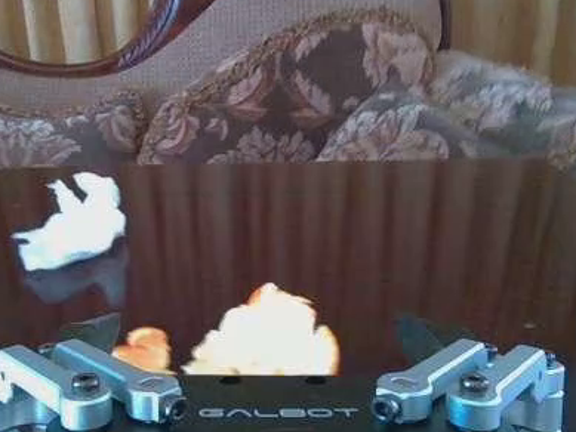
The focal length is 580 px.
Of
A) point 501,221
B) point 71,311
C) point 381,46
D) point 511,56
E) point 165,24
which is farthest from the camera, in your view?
point 511,56

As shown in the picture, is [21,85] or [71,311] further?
[21,85]

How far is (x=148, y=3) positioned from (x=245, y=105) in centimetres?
91.9

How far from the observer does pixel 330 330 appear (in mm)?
307

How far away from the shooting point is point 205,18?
157.8 cm

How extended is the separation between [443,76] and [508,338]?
3.920 ft

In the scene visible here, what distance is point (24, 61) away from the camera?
1619 millimetres

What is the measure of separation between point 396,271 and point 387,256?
1.9cm

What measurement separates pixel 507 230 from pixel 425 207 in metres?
0.06

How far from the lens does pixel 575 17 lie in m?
2.22

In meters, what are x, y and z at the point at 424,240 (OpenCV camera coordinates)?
(0.090, 0.016, 0.400)

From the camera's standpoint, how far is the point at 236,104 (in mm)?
1400

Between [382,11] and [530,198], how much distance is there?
1029 millimetres

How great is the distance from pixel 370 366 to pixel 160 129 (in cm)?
122.0

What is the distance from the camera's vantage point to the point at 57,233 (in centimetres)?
36.7

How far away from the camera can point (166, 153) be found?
1.39 metres

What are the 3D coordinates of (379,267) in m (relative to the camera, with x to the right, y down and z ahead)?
(0.056, 0.031, 0.368)

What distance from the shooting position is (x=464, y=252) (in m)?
0.39

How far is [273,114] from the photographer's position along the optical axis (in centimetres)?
139.9

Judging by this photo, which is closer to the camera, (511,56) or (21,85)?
(21,85)

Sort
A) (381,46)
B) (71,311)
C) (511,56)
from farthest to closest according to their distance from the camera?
1. (511,56)
2. (381,46)
3. (71,311)

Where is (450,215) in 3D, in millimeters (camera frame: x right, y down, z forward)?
(118, -1, 437)

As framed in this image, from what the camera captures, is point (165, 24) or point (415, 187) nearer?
point (415, 187)
